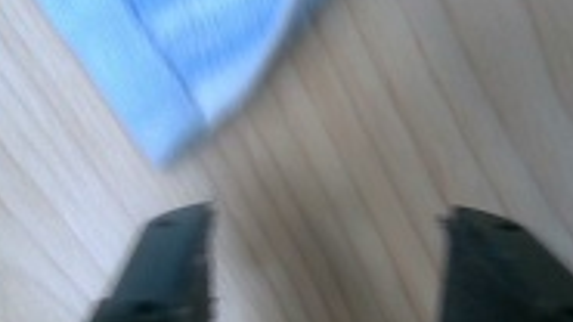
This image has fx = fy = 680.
the spot at (x=227, y=29) depth from viewpoint = 132mm.
the spot at (x=184, y=243) depth from viewpoint = 89mm.
the spot at (x=41, y=205) depth from viewpoint = 137mm.
the spot at (x=165, y=267) depth from viewpoint = 82mm.
